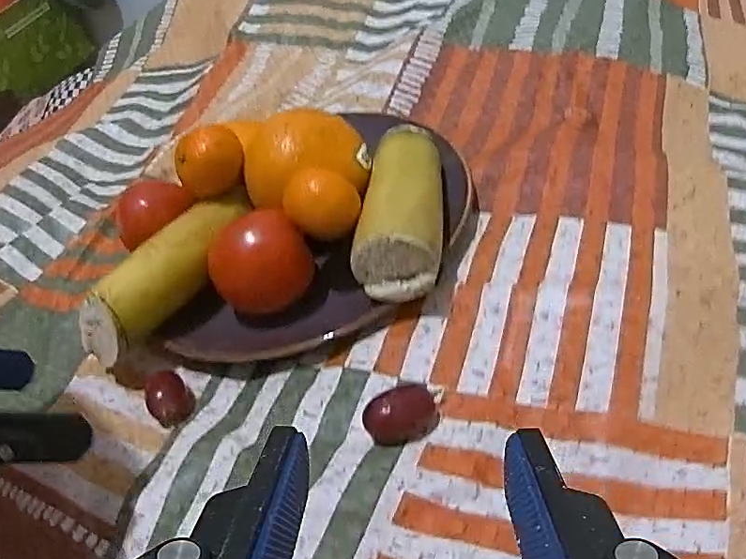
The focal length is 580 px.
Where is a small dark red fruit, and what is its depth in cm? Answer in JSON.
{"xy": [405, 414], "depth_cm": 20.7}
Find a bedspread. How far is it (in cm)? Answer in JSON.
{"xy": [681, 287], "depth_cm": 23.0}
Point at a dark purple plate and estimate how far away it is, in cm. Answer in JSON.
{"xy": [337, 308], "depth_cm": 26.7}
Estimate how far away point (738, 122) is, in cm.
34.4
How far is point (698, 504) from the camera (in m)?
0.18
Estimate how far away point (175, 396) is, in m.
0.24
